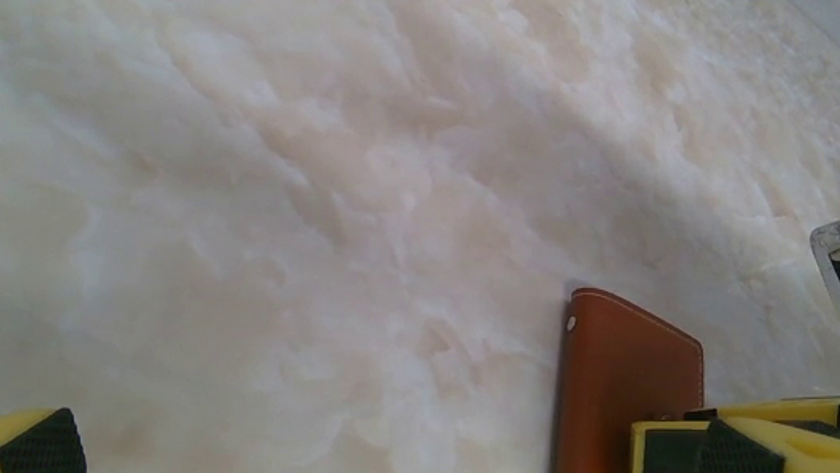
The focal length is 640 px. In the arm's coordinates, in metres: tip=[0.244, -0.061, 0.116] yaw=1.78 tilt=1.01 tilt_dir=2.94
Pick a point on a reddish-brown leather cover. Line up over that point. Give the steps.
Reddish-brown leather cover: pixel (630, 369)
Spot straight below the gripper: (183, 472)
Error right in the image ~ 0.175 m
Error up in the image ~ 0.045 m
Image right, in the arm's axes = (cos(yaw), sin(yaw)) = (cos(1.78), sin(1.78)) = (-0.208, 0.978)
Image up, in the arm's axes = (-sin(yaw), cos(yaw)) = (-0.978, -0.208)
Move = error right * image right + error up * image up = 0.175 * (-0.208, 0.978) + 0.045 * (-0.978, -0.208) = (-0.080, 0.162) m
Goal = tip + move = (0.244, -0.061) + (-0.080, 0.162) = (0.164, 0.101) m
Distance to move = sqrt((-0.080)**2 + 0.162**2) = 0.181 m
Already lined up (within 0.02 m)? 0.181 >= 0.02, so no
